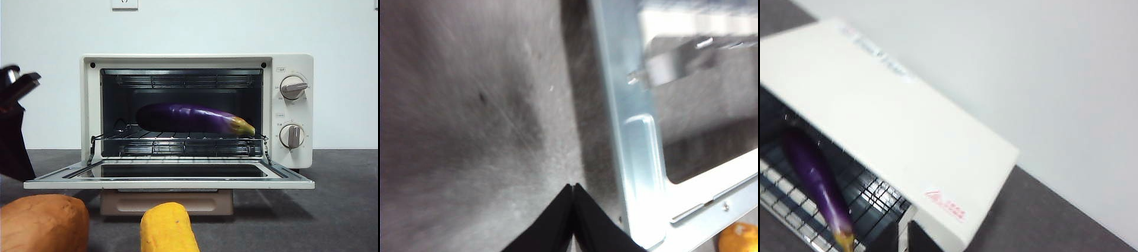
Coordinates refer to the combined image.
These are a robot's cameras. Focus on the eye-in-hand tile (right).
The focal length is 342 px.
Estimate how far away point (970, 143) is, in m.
0.468
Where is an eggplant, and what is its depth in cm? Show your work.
Location: (816, 176)
Endpoints: (810, 197), (835, 183)
Span in the image = √((835 - 810)² + (197 - 183)²) = 29 px
Physical span ≈ 3.9 cm
Distance from the camera = focal length · physical span / span in the image = 342 · 3.9 / 29 = 46.0 cm
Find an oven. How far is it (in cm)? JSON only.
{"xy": [880, 113], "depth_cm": 43.9}
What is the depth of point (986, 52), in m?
0.738
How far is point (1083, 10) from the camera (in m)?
0.614
